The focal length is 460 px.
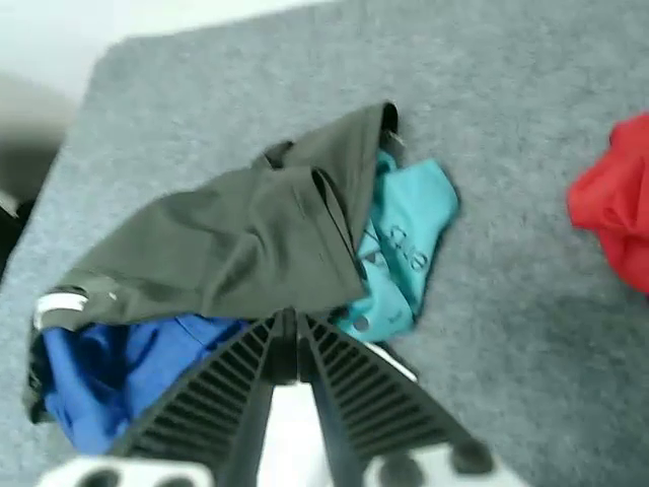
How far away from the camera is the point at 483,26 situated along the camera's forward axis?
414 millimetres

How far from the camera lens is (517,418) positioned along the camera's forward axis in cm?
27.4

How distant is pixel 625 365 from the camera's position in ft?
0.881

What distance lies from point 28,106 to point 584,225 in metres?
0.809

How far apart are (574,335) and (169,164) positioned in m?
0.383

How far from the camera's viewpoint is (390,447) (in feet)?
0.262

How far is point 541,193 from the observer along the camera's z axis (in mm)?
329

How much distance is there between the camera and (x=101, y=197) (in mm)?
473

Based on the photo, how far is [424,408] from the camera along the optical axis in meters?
0.090

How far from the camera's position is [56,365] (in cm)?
27.7

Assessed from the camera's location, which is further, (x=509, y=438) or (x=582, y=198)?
(x=582, y=198)

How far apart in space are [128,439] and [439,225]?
268mm

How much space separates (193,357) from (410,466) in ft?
0.711

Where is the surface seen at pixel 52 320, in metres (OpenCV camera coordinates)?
(-0.170, 0.047, 0.288)

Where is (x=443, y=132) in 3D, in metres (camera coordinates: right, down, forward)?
(0.100, -0.093, 0.378)

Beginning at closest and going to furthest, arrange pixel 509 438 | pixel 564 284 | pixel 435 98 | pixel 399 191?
1. pixel 509 438
2. pixel 564 284
3. pixel 399 191
4. pixel 435 98

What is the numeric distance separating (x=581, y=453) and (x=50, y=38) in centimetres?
73.5

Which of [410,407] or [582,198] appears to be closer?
[410,407]

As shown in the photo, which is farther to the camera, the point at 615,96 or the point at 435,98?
the point at 435,98

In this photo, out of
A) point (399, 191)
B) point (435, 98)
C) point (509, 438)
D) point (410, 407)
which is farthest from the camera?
point (435, 98)

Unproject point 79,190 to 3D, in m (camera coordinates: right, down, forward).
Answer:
(-0.259, -0.058, 0.489)

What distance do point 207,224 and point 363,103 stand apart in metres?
0.182

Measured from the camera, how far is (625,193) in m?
0.284
